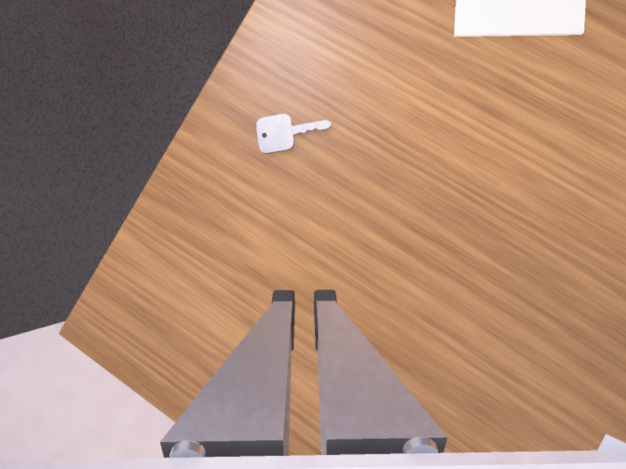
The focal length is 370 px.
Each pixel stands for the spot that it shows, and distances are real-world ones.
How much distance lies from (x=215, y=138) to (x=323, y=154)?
8.7 centimetres

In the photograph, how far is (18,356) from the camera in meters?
0.267

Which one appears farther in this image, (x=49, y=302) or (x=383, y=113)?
(x=49, y=302)

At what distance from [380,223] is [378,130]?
0.225 ft

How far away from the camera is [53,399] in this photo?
251 millimetres

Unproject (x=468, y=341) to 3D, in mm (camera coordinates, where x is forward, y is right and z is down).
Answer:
(265, 110, 76)

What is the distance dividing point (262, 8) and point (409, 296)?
0.246m

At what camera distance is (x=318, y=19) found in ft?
0.922

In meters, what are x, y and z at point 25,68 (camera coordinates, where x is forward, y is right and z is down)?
(1.262, -0.973, -0.564)

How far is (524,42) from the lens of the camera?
0.261 meters

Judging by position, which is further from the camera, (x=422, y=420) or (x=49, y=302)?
(x=49, y=302)

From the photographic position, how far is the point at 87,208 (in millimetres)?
1227

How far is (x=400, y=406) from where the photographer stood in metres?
0.068

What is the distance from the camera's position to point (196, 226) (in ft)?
0.964

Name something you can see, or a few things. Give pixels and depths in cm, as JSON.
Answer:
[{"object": "key", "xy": [283, 132], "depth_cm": 28.1}]

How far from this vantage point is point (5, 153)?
4.169 ft

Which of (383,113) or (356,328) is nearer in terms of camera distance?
(356,328)

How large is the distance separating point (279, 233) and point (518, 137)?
0.184m
